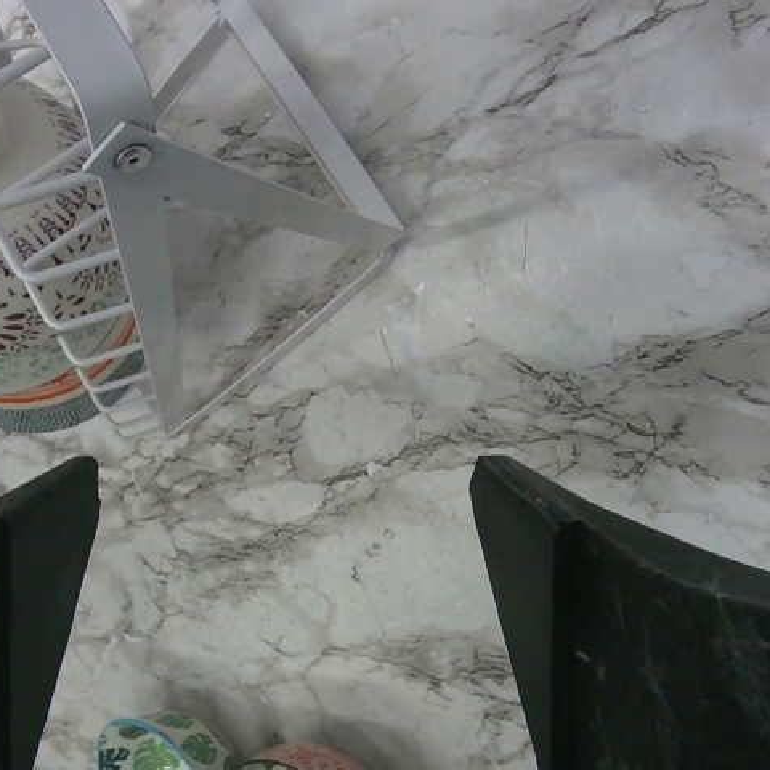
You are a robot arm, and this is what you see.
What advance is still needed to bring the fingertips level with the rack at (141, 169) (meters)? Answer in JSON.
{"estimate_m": 0.043}
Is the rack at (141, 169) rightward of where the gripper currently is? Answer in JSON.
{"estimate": false}
